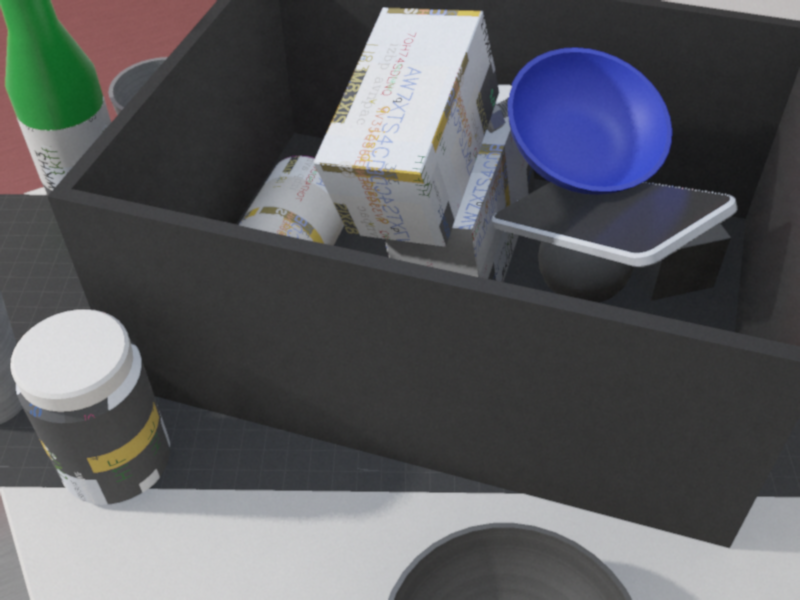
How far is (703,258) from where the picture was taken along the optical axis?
648 mm

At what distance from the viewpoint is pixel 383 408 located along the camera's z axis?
0.545 metres

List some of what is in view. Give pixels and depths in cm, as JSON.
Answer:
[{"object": "box", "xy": [411, 125], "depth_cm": 53.1}, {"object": "jar", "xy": [91, 406], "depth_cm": 49.6}]

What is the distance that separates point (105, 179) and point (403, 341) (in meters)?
0.199

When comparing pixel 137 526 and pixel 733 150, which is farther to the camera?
pixel 733 150

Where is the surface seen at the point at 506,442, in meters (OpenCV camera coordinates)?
(0.061, 0.082, 0.531)

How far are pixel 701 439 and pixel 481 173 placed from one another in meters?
0.229

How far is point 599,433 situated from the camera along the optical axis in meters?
0.499

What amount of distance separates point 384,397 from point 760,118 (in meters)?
0.348

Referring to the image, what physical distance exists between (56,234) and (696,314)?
49.0 cm

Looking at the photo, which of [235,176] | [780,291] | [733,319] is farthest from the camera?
[235,176]

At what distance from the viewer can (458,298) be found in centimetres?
45.6

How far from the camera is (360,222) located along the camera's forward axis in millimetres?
576

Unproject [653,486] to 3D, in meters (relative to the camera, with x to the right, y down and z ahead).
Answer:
(0.142, 0.105, 0.518)

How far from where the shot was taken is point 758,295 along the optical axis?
0.582 m

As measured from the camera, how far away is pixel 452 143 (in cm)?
55.3

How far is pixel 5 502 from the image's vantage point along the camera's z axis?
0.566 meters

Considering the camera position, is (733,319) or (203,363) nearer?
(203,363)
